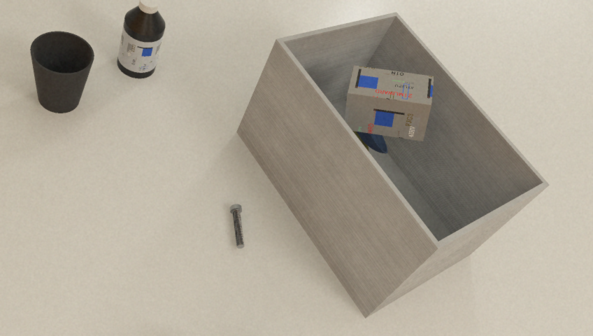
Operator: What is the depth value of the box at [389, 103]?
a) 37 cm
b) 59 cm
c) 146 cm
d) 93 cm
Robot: d
Operator: What is the depth value of the cup at [63, 60]?
a) 49 cm
b) 99 cm
c) 198 cm
Robot: b
Operator: What is the depth value of the bottle at [141, 40]?
a) 101 cm
b) 25 cm
c) 51 cm
Robot: a
Operator: What is the depth value of the bolt at [238, 225]?
a) 34 cm
b) 20 cm
c) 57 cm
d) 96 cm
Robot: d
Operator: What is the depth value of the surface at [387, 285]?
a) 89 cm
b) 185 cm
c) 384 cm
d) 795 cm
Robot: a
Operator: What is the depth value of the surface at [444, 206]?
a) 29 cm
b) 217 cm
c) 111 cm
d) 57 cm
Robot: c
Operator: Camera-to-surface at [510, 278] range?
a) 42 cm
b) 111 cm
c) 68 cm
Robot: b
Operator: i need the depth for the surface at [485, 281]
a) 108 cm
b) 73 cm
Robot: a
